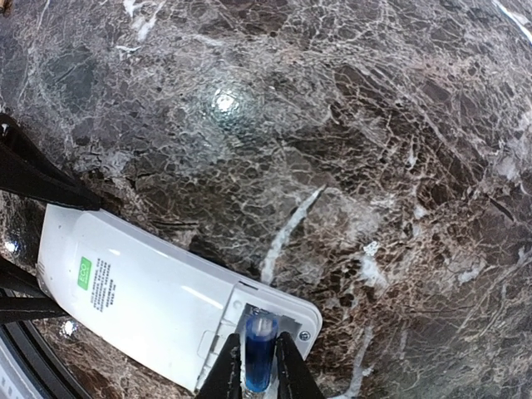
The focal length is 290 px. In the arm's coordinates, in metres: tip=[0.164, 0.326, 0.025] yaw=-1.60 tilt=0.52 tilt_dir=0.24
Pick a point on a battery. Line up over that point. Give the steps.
Battery: pixel (261, 326)
Spot straight below the gripper: (265, 327)
Gap right in the picture ~ 0.002 m
Gap up in the picture ~ 0.010 m
Picture right, in the arm's axes = (cos(yaw), sin(yaw)) = (cos(-1.60), sin(-1.60)) = (-0.029, -1.000)
Picture up, in the arm's axes = (-sin(yaw), cos(yaw)) = (1.000, -0.029)
Move = gap right * picture right + gap up * picture up = 0.002 * (-0.029, -1.000) + 0.010 * (1.000, -0.029) = (0.010, -0.002) m
Goal = tip + move = (0.164, 0.326) + (0.010, -0.002) = (0.174, 0.324) m
Distance to move = sqrt(0.010**2 + (-0.002)**2) = 0.010 m
Lined up before moving (within 0.02 m)? 0.010 < 0.02, so yes
